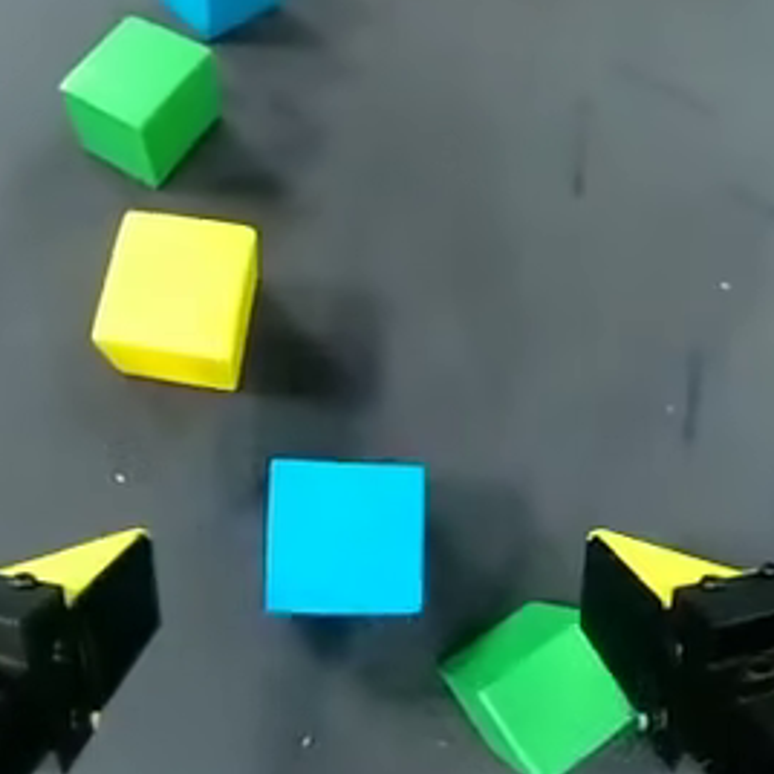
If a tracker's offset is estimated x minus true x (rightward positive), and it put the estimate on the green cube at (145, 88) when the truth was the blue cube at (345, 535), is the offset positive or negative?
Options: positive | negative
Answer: negative
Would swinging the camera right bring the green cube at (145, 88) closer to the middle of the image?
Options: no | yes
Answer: no
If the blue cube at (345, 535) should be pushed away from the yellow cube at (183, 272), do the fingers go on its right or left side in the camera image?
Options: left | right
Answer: left
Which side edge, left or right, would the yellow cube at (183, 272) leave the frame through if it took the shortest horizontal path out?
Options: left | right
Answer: left
